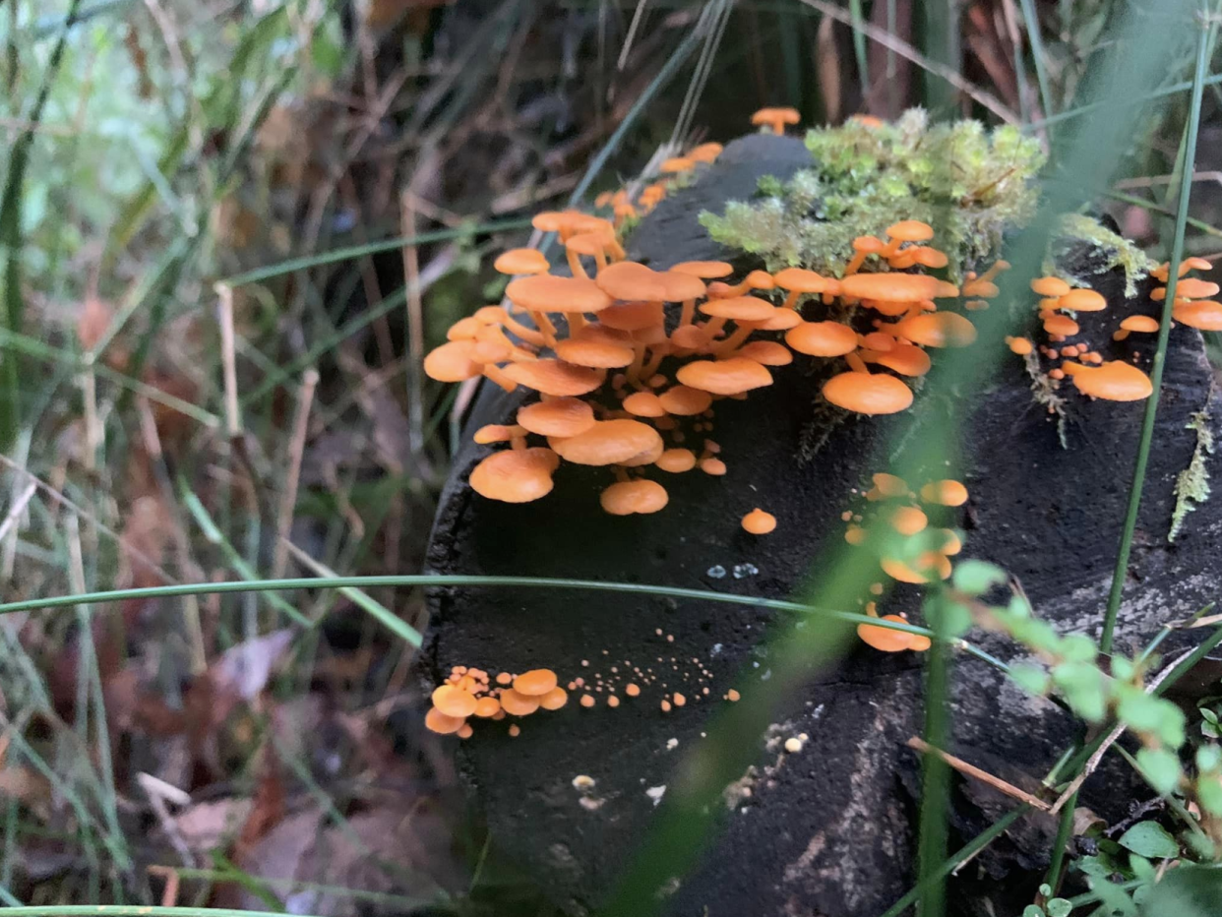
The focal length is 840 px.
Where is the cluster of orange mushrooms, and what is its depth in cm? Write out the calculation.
Pixel: (683, 353)
Endpoints: (434, 378), (996, 290)
Span in pixels = sqrt((996 - 434)**2 + (378 - 290)**2) = 569 px
Physical span ~ 8.9 cm
Distance from the camera = focal length * physical span / span in pixels = 840 * 8.9 / 569 = 13.1 cm
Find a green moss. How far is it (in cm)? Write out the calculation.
Pixel: (888, 192)
Endpoints: (702, 224), (1043, 162)
Span in pixels = sqrt((1043 - 702)**2 + (224 - 162)**2) = 347 px
Physical span ~ 6.1 cm
Distance from the camera = focal length * physical span / span in pixels = 840 * 6.1 / 347 = 14.8 cm
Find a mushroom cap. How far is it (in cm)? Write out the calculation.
Pixel: (607, 443)
Endpoints: (556, 452), (657, 434)
Span in pixels = sqrt((657 - 556)**2 + (452 - 434)**2) = 103 px
Physical span ~ 1.5 cm
Distance from the camera = focal length * physical span / span in pixels = 840 * 1.5 / 103 = 12.2 cm
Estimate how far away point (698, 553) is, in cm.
14.8
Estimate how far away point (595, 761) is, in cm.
14.6
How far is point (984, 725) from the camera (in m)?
0.141
